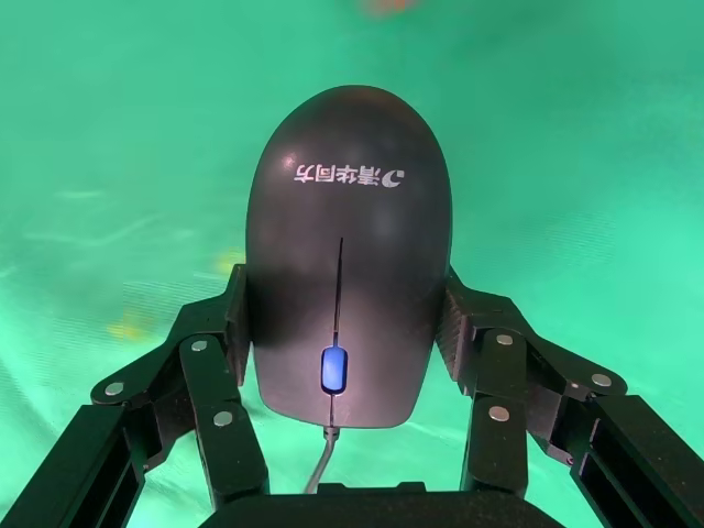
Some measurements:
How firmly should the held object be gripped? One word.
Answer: Gently
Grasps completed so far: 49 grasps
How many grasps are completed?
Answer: So far, 49 grasps have been completed.
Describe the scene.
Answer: A dark computer mouse with a blue scroll wheel is held between the two black jaws of a gripper. White lettering is printed on the mouse, upside down in this view, and a grey cord runs from its lower end. The background is a bright green surface with a few faint yellowish marks.
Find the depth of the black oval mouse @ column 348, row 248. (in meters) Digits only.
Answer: 0.13
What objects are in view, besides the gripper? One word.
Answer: Mouse
